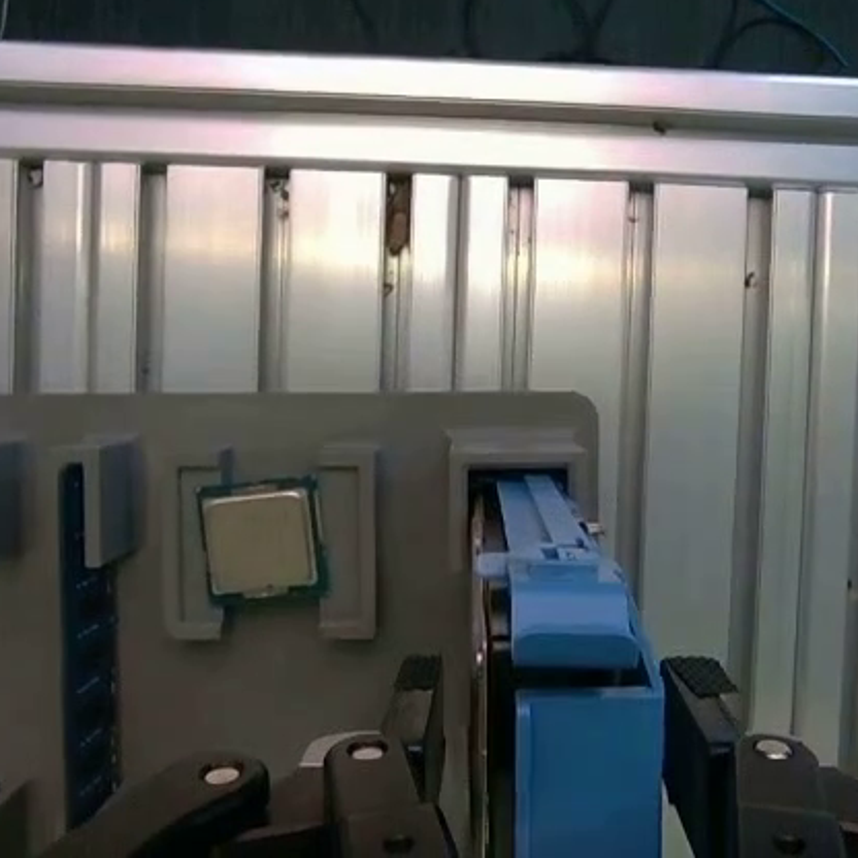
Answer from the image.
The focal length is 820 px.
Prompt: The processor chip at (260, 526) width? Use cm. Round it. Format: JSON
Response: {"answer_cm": 3}

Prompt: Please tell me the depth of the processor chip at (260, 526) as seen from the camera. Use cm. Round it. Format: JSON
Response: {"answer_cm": 25}

